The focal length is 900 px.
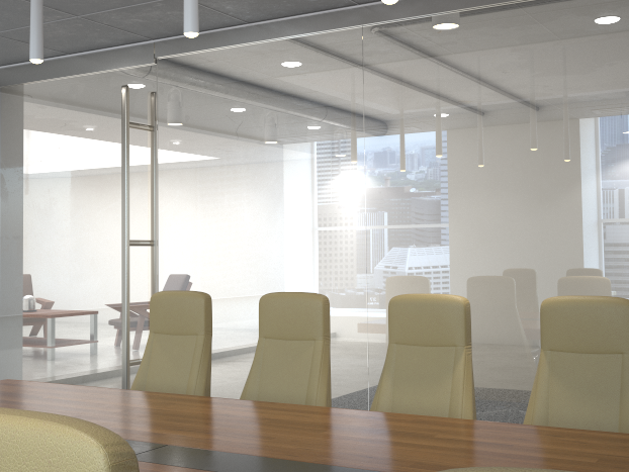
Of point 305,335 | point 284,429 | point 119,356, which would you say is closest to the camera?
point 284,429

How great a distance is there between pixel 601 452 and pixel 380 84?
13.0 ft

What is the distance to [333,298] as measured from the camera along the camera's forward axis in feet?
22.6

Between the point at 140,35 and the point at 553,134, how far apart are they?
3.59 meters

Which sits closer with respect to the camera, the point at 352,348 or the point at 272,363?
the point at 272,363

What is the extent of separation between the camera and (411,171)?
259 inches

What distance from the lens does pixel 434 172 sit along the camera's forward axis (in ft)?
21.3

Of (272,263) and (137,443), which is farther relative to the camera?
(272,263)

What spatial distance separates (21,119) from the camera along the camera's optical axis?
8.58 meters

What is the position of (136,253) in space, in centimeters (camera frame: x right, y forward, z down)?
(-157, 785, 15)

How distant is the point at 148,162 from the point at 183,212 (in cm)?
60

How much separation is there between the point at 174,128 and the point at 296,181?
4.33 feet

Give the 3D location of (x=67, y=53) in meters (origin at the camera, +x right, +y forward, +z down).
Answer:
(-2.29, 8.18, -1.69)

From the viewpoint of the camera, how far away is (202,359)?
17.3 ft

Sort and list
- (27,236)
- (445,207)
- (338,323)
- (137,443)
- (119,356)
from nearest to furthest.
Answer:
1. (137,443)
2. (445,207)
3. (338,323)
4. (119,356)
5. (27,236)

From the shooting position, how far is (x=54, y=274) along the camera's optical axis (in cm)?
834

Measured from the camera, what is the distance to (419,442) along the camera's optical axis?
3464mm

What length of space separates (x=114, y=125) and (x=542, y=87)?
151 inches

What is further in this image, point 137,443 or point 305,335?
point 305,335

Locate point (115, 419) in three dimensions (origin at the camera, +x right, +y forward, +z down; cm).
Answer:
(-88, 397, 81)

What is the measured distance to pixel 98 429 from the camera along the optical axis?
3.80 feet

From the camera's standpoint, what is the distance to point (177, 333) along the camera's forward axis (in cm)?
539

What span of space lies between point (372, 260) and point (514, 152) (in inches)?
51.8
